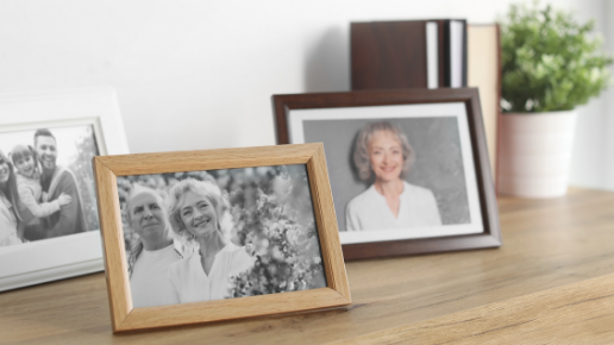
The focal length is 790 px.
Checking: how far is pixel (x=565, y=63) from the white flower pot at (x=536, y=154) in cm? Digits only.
10.7

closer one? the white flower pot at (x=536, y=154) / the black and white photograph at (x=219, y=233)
black and white photograph

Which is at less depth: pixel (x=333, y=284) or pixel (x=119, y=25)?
pixel (x=333, y=284)

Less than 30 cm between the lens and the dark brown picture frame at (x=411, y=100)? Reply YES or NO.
NO

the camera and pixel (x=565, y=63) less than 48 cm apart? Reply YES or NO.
NO

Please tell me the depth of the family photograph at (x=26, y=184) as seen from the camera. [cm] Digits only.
64.7

